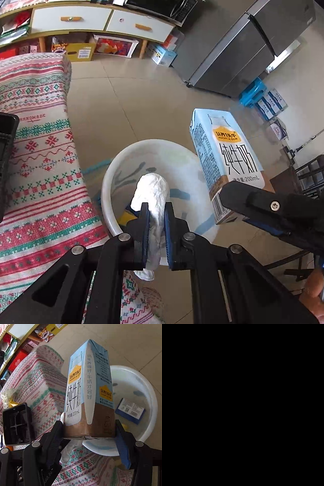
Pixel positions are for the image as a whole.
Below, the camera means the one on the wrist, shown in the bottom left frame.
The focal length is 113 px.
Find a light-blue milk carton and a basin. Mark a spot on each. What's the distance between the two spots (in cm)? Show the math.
Light-blue milk carton: pixel (89, 393), depth: about 8.5 cm
Basin: pixel (151, 389), depth: about 19.5 cm
Difference across the image: about 12.4 cm
Depth difference = 19.5 - 8.5 = 11.0 cm
Straight-line distance = sqrt(difference across the image^2 + depth difference^2) = sqrt(12.4^2 + 11.0^2) = 16.6 cm
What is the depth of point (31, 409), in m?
0.32
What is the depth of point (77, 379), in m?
0.10
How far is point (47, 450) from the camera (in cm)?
6.1
